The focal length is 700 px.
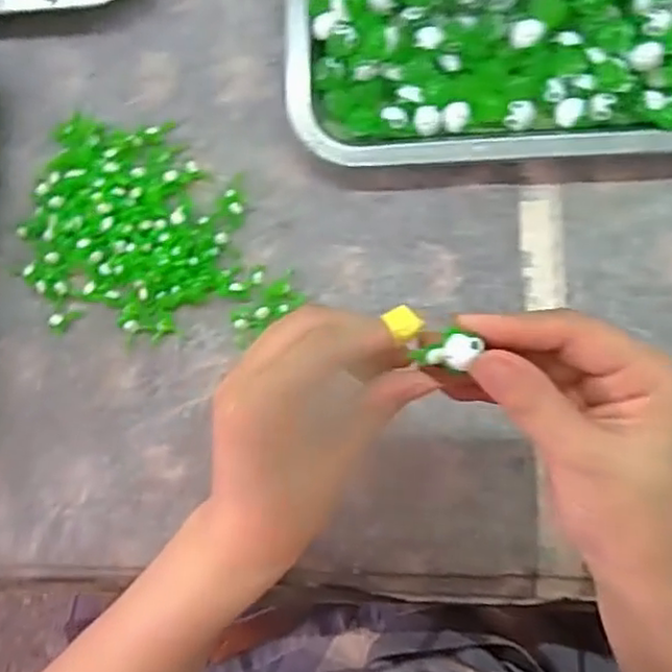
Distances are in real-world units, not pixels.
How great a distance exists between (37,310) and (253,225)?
129mm

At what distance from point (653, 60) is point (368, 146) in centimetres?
14.2

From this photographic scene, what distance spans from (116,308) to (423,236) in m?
0.170

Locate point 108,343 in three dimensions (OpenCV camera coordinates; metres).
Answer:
(-0.127, 0.004, 0.372)

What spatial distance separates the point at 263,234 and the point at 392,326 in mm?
132

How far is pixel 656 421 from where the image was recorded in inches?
10.32

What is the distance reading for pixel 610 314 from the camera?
373mm

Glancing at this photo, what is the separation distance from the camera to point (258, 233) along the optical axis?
37.2 cm

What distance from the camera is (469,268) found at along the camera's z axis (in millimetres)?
377

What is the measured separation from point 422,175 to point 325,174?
5.1 cm

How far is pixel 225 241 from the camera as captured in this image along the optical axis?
36.9cm

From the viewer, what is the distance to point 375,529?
1.213 feet

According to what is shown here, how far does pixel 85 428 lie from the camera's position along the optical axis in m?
0.371

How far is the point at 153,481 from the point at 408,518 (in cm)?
13.6

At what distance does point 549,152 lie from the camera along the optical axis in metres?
0.361

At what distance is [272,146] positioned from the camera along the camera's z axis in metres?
0.376

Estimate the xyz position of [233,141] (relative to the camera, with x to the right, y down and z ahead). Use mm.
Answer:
(-59, -107, 376)

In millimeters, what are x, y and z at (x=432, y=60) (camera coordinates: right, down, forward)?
(47, -143, 362)
